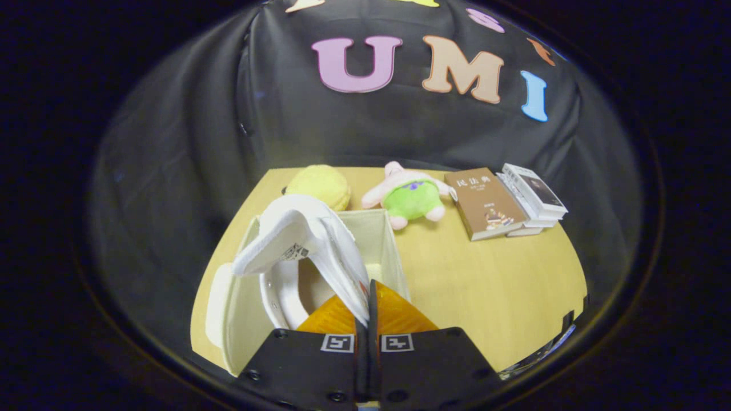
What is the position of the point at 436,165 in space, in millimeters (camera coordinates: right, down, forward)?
(302, -248, 799)

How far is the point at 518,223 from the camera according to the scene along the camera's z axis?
1.228ft

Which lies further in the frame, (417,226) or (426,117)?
(426,117)

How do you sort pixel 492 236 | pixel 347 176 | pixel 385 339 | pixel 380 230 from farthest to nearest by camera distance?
1. pixel 347 176
2. pixel 492 236
3. pixel 380 230
4. pixel 385 339

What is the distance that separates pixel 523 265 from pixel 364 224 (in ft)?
1.455

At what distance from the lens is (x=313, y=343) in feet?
0.197

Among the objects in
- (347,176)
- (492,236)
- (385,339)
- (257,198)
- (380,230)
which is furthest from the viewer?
(347,176)

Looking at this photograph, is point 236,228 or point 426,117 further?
point 426,117

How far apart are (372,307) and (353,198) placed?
1.448 ft

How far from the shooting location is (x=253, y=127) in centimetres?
60.5

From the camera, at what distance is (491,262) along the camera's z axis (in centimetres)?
36.7

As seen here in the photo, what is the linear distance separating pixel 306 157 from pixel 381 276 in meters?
0.667

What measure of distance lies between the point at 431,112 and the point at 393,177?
42.7 centimetres

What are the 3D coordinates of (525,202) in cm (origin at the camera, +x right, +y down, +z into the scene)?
(48.9, -3.6, 43.8)

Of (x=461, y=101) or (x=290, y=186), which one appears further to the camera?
(x=461, y=101)

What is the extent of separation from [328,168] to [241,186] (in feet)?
1.717

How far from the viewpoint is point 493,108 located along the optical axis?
0.544m

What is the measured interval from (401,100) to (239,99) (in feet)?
2.172

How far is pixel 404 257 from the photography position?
0.381 metres

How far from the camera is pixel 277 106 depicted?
0.563 meters

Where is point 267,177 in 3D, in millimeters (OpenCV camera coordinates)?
(-387, -154, 620)

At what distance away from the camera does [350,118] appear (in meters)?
0.641

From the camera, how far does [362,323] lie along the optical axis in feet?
0.280
